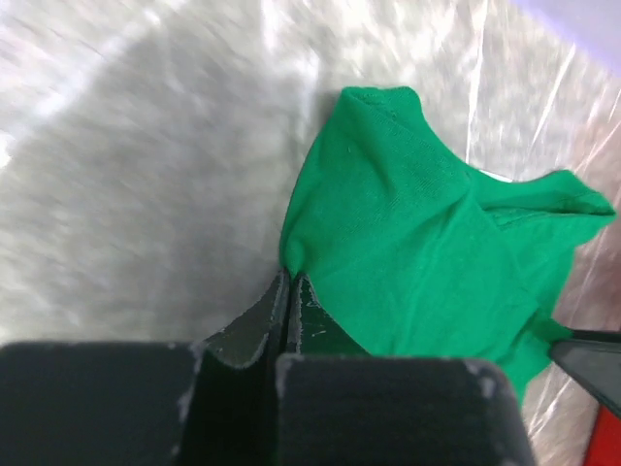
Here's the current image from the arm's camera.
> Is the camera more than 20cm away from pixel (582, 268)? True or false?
True
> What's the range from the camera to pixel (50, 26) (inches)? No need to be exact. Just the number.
4
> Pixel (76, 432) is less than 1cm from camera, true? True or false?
False
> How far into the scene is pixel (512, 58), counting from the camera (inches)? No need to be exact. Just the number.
8
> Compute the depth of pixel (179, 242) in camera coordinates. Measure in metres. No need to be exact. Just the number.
0.13
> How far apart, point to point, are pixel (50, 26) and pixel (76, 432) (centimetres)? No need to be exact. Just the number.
11
